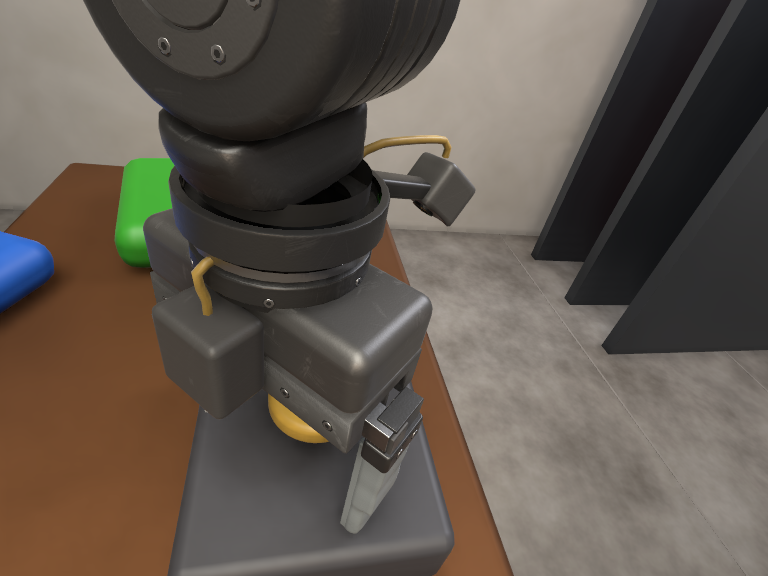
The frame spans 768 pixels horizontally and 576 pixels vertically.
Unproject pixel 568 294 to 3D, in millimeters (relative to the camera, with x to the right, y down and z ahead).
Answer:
(843, 30, 1891)

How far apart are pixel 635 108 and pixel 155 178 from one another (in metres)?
1.903

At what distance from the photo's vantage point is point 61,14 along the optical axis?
1.388 m

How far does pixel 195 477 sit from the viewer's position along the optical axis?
0.216m

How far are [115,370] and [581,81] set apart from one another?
6.948ft

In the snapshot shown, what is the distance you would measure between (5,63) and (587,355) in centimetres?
237.4

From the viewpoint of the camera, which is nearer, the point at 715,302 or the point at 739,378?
the point at 715,302

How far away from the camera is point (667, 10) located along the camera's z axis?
1488mm

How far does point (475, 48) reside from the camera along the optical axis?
1.681 meters

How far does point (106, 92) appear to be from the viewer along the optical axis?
155.2cm

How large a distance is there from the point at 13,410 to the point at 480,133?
1.950 m

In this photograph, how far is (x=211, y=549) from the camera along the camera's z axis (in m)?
0.192

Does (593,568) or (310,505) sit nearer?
(310,505)

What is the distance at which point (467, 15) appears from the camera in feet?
5.255

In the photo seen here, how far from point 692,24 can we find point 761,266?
3.032ft

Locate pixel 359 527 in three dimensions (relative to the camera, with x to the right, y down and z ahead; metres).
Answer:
(-0.012, 0.116, 0.201)

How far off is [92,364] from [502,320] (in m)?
1.574

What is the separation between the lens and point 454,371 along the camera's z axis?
1450 millimetres

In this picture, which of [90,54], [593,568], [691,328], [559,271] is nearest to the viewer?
[593,568]

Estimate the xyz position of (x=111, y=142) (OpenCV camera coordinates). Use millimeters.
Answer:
(-1096, -585, 1664)

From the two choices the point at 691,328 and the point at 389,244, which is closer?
the point at 389,244

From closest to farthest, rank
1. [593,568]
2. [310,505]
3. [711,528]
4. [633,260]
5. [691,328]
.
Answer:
[310,505] < [593,568] < [711,528] < [691,328] < [633,260]

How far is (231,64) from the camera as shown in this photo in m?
0.081
